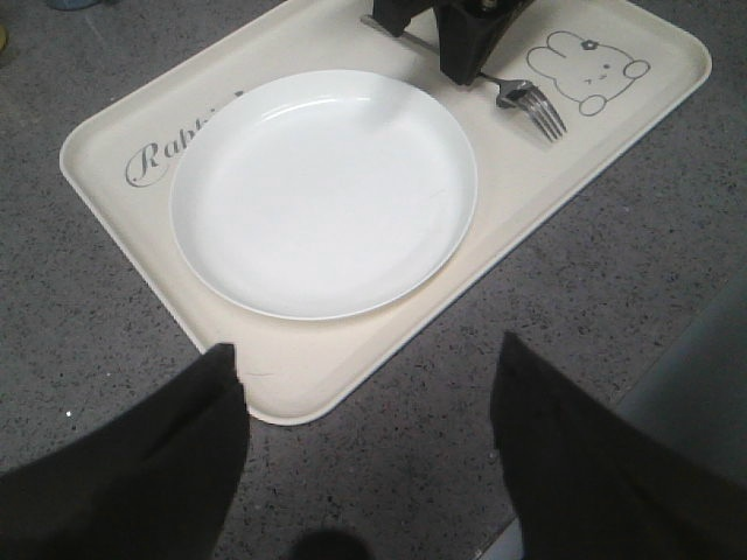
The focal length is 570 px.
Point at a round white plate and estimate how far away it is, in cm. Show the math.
Position in the image: (325, 193)
Endpoints: (170, 194), (475, 194)
Apparent size = 475 - 170 = 305 px
True size ≈ 18.2 cm
Depth = focal length × true size / apparent size = 570 × 18.2 / 305 = 34.0 cm
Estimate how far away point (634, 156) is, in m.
0.355
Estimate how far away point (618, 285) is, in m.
0.313
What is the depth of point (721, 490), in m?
0.069
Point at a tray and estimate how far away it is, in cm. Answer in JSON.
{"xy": [299, 366], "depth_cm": 30.3}
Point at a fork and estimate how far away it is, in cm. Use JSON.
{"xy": [517, 93], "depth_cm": 37.3}
